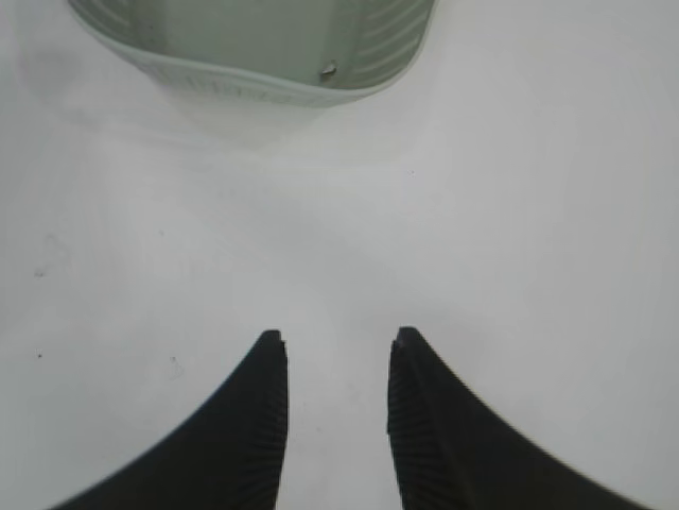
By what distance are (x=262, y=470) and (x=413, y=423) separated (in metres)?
0.03

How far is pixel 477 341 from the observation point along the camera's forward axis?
33.1cm

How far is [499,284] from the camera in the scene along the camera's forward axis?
33.2 centimetres

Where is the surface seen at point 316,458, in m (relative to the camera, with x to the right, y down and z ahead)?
(-0.015, 0.134, 0.313)

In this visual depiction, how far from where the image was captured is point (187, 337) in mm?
295

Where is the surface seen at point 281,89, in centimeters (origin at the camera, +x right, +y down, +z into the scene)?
(-2.4, -5.8, 20.9)

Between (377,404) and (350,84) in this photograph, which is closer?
(350,84)

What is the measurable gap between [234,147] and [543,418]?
0.26 metres

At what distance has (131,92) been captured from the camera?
28.2 centimetres

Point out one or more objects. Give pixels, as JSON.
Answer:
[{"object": "basket", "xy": [254, 64]}]

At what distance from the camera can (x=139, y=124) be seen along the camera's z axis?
284 mm

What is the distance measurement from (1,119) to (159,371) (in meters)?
0.16

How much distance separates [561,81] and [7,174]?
326mm

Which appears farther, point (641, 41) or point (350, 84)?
point (641, 41)

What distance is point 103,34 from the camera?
7.96 inches

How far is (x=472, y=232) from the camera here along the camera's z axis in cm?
32.7

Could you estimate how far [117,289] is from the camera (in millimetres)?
286

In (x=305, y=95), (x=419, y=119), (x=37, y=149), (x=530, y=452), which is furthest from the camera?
(x=419, y=119)
